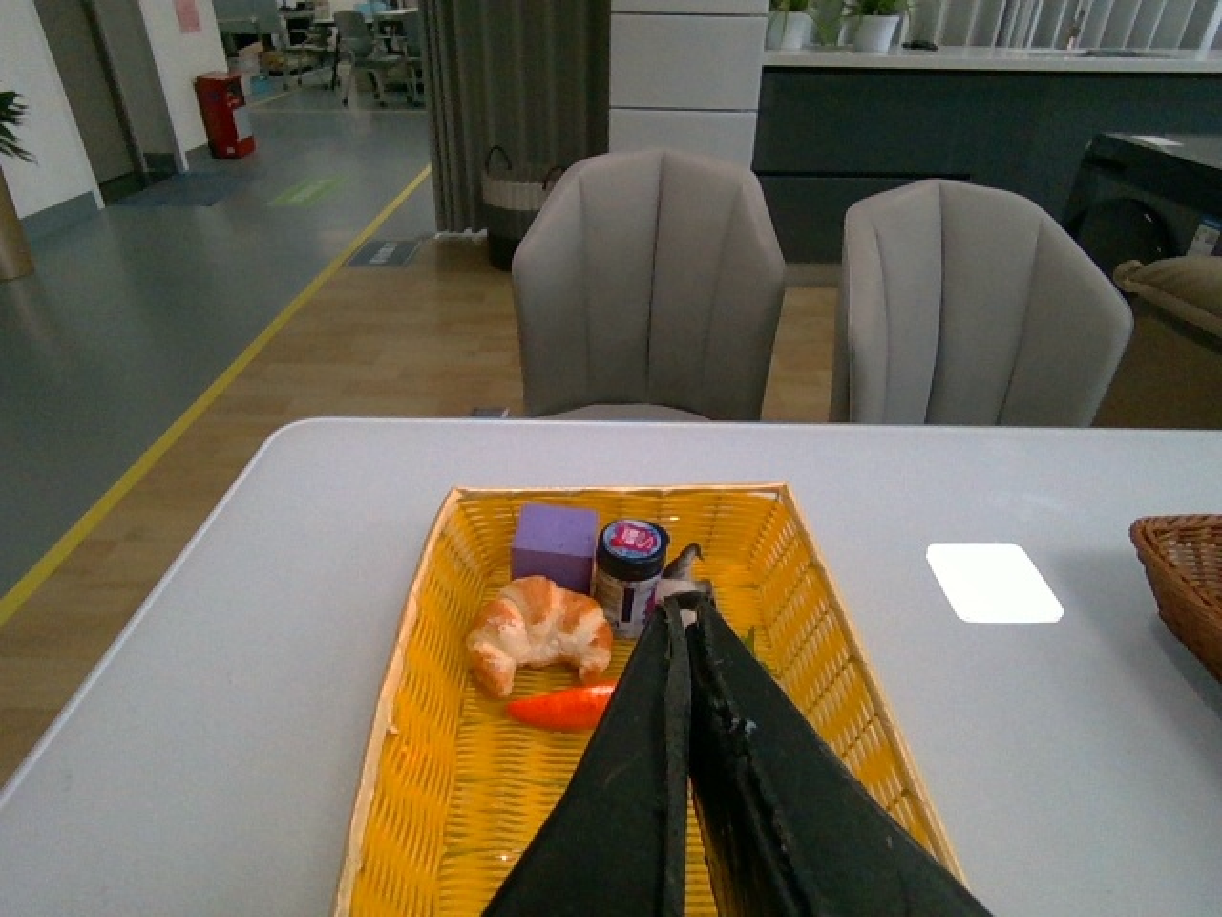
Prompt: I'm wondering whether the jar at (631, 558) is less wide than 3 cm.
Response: No

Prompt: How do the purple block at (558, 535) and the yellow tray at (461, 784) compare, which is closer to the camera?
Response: The yellow tray

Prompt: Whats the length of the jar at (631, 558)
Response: About 8 cm

